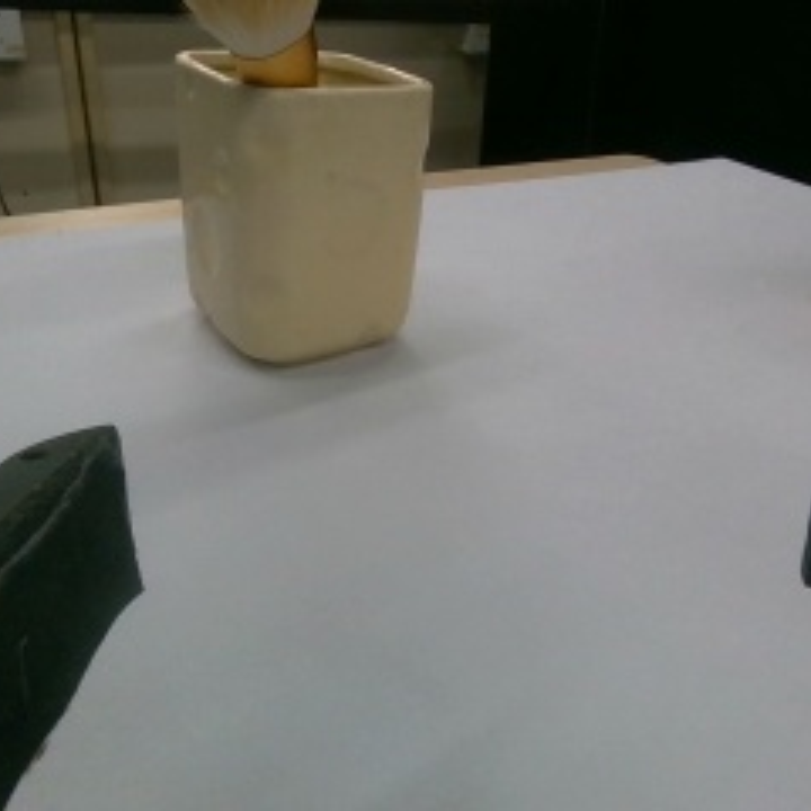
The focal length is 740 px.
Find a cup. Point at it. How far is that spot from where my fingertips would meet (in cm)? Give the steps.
Where the fingertips would meet: at (459, 454), depth: about 11.4 cm
Cup: at (302, 201), depth: about 26.2 cm
Forward = object depth - fingertip depth = 26.2 - 11.4 = 14.8 cm
Right of the fingertips: about -4.3 cm
Down from the fingertips: about -8.1 cm
Total distance = sqrt(forward^2 + right^2 + down^2) = sqrt(14.8^2 + (-4.3)^2 + (-8.1)^2) = 17.4 cm
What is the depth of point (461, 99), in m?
1.866
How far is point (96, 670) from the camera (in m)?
0.177
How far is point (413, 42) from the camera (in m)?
1.702
